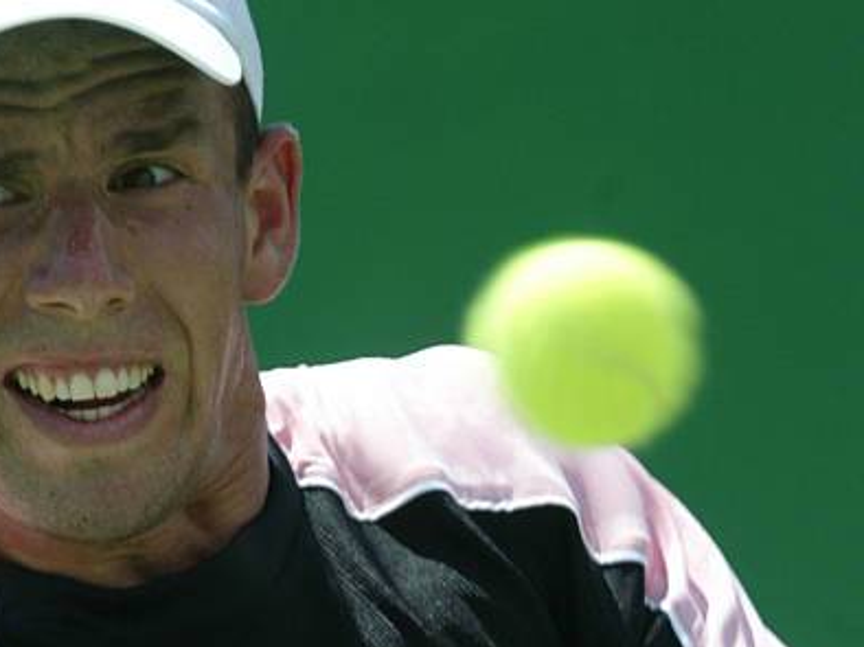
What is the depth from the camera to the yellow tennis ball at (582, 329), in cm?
784.0
